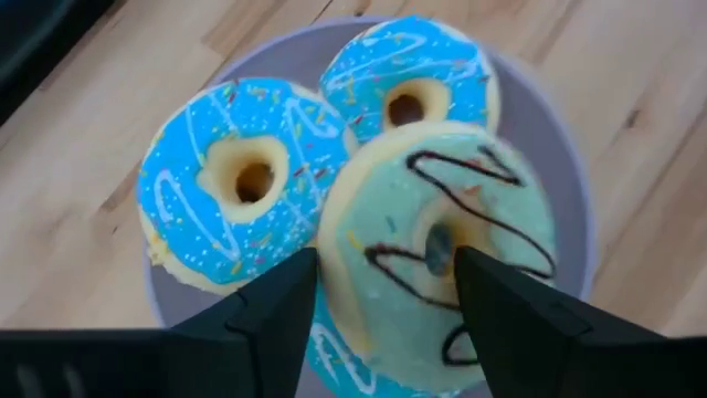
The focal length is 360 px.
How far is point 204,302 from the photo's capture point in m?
0.173

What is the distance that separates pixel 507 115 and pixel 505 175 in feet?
0.213

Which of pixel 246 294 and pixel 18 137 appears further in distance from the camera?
pixel 18 137

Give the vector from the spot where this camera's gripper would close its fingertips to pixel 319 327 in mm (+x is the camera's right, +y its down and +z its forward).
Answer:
(-23, 25, 17)

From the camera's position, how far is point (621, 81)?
17.9cm

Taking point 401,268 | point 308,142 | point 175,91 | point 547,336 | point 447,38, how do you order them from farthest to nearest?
1. point 175,91
2. point 447,38
3. point 308,142
4. point 401,268
5. point 547,336

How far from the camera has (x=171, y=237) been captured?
0.118 metres

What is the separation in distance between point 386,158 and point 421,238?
0.98 inches

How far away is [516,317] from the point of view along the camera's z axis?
72 mm

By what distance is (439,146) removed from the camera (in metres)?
0.107

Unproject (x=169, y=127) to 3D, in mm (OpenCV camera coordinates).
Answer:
(-67, -27, 127)

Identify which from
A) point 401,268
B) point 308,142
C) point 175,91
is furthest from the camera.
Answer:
point 175,91

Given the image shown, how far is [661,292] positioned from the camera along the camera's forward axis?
0.158m

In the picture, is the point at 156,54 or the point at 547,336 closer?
the point at 547,336

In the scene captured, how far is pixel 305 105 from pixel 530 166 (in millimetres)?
104

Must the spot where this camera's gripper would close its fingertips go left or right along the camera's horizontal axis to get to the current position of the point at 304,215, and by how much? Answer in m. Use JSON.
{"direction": "left", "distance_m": 0.027}

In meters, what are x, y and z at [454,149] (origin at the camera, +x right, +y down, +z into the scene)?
(0.030, -0.016, 0.108)

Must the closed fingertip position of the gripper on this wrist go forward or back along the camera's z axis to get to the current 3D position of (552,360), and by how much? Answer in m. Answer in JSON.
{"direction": "back", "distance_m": 0.048}

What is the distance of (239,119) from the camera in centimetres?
12.5

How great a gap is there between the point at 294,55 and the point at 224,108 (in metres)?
0.070

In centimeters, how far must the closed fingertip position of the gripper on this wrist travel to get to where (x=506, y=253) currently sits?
3.7

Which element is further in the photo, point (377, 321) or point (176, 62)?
point (176, 62)

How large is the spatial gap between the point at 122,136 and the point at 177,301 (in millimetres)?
111

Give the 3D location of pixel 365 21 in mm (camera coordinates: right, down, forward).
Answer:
(4, -89, 175)

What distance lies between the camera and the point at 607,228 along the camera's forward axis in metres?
0.166

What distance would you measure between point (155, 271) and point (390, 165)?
130 mm

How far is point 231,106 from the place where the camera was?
12.7 cm
